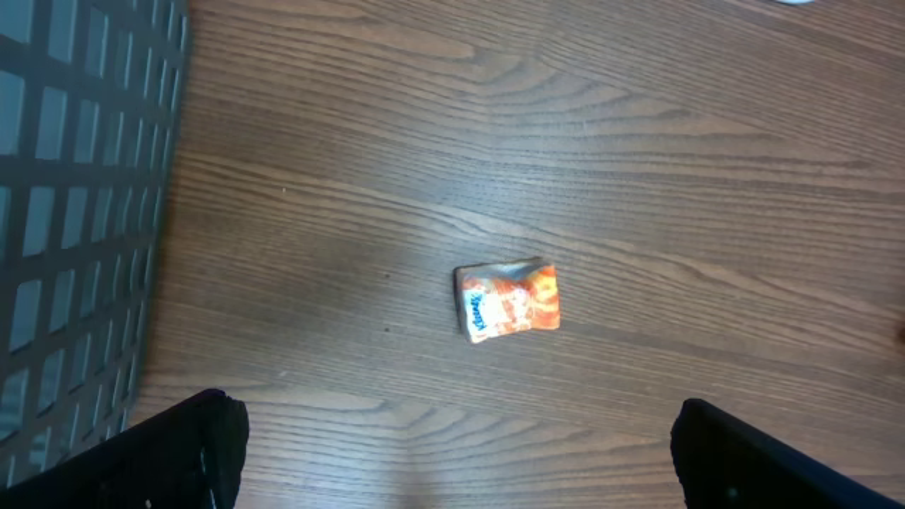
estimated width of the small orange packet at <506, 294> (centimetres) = 7.7
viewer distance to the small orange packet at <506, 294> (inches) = 13.4
